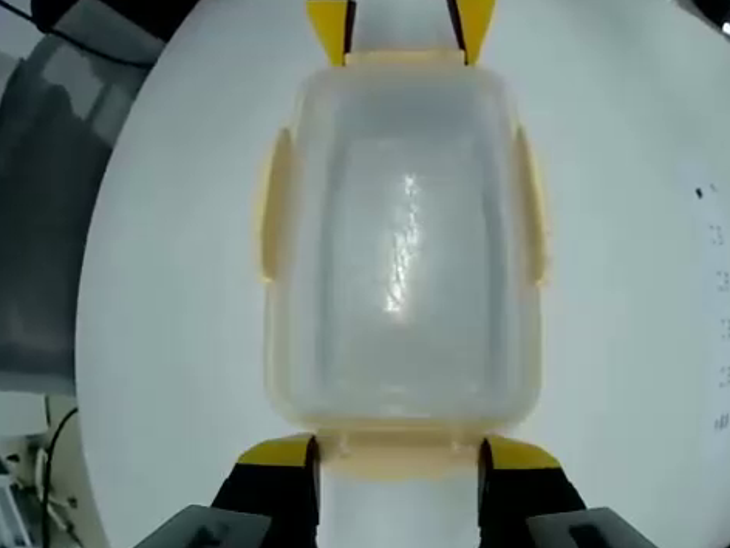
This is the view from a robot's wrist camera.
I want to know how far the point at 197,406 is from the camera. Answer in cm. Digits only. 18.9
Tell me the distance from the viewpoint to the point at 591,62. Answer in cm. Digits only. 21.0
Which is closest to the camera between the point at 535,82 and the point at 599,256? point at 599,256
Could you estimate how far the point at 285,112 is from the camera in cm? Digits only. 22.7
